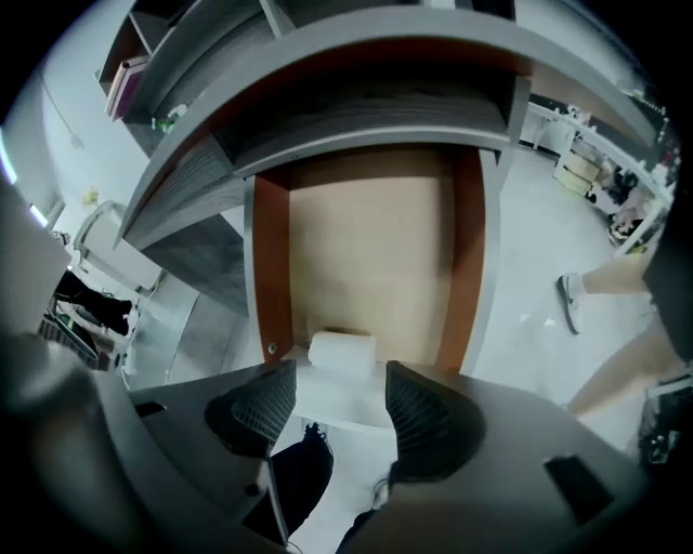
Operator: Give me the depth of the spot at (355, 312).
1: 16 centimetres 2: 34 centimetres
Robot: 1: 16 centimetres
Operator: What depth would a depth sensor at the camera report for the open drawer at pixel (363, 249)?
1: 7 centimetres 2: 14 centimetres 3: 29 centimetres 4: 58 centimetres
Robot: 2: 14 centimetres
Operator: Tell me the distance from the viewpoint to the spot at (387, 325).
1: 10 centimetres 2: 23 centimetres 3: 15 centimetres 4: 35 centimetres
Robot: 3: 15 centimetres
Operator: The spot at (331, 329) is less than 30 centimetres from camera, true?
1: Yes 2: No
Robot: 1: Yes
